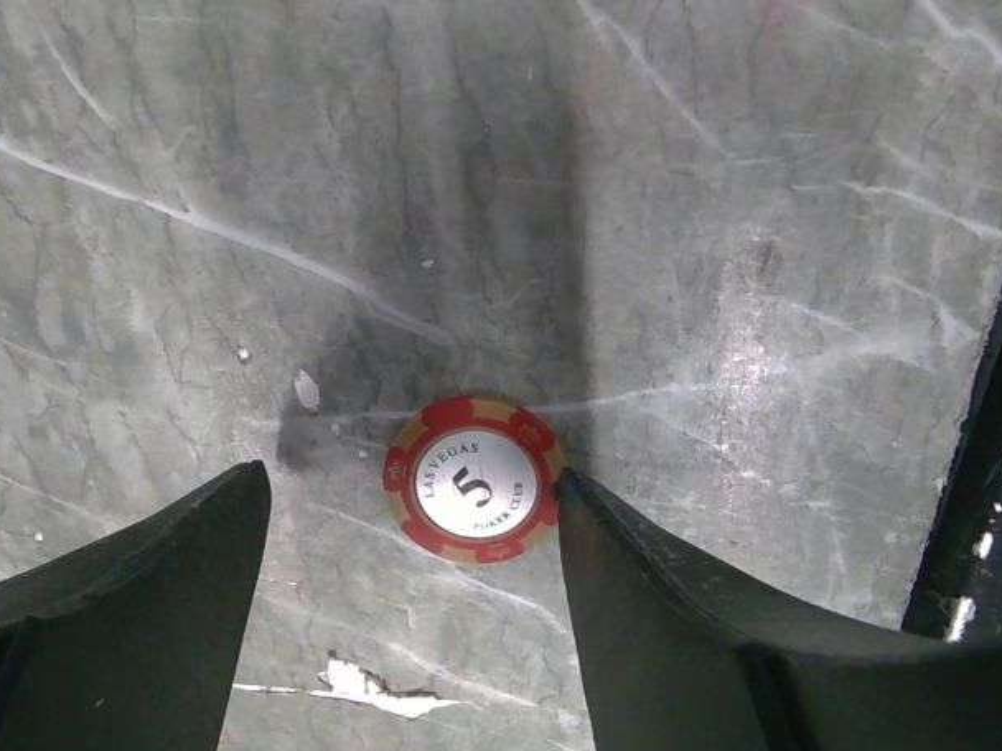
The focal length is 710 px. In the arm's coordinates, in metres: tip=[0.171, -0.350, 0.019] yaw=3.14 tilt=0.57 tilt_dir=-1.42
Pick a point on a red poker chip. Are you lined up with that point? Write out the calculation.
Red poker chip: at (473, 465)
Where the gripper would land: (414, 473)
Gap right in the image ≈ 0.013 m
Gap up in the image ≈ 0.003 m
Image right, in the arm's axes = (cos(yaw), sin(yaw)) = (cos(3.14), sin(3.14)) = (-1.000, 0.002)
Image up, in the arm's axes = (-sin(yaw), cos(yaw)) = (-0.002, -1.000)
Move = gap right × image right + gap up × image up = 0.013 × (-1.000, 0.002) + 0.003 × (-0.002, -1.000) = (-0.013, -0.003) m
New position = tip + move = (0.171, -0.350) + (-0.013, -0.003) = (0.158, -0.353) m
Length of the move = √((-0.013)² + (-0.003)²) = 0.013 m
Lined up (within 0.02 m)? 0.013 < 0.02, so yes
